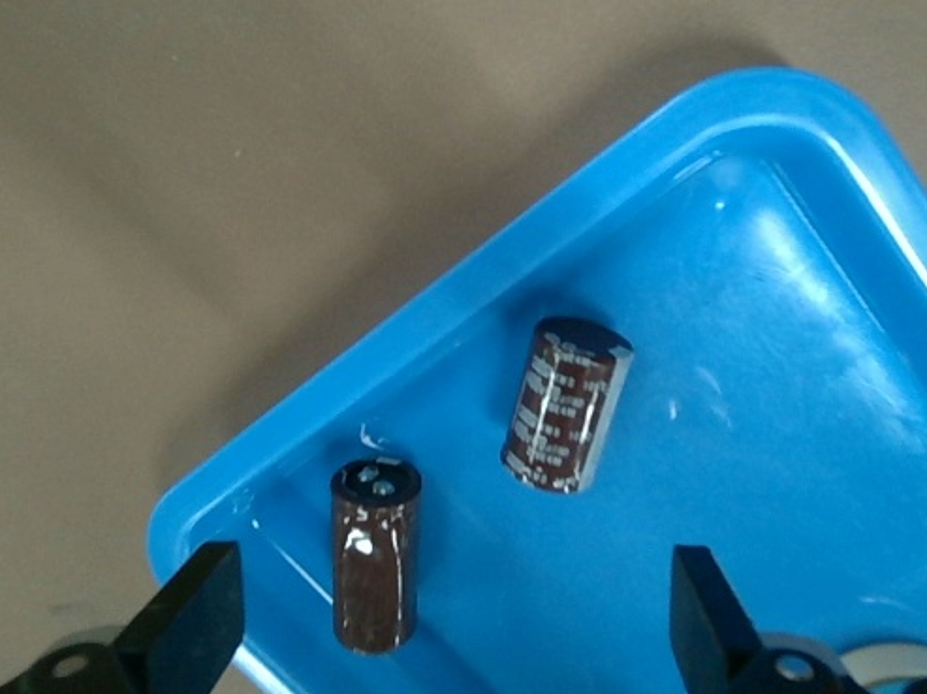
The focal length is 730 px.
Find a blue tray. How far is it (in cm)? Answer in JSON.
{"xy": [841, 422], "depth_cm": 23.0}
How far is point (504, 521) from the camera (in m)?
0.26
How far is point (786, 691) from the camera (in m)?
0.10
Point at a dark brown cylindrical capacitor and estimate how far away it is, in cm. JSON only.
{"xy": [377, 489], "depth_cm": 23.3}
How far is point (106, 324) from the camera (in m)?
0.25
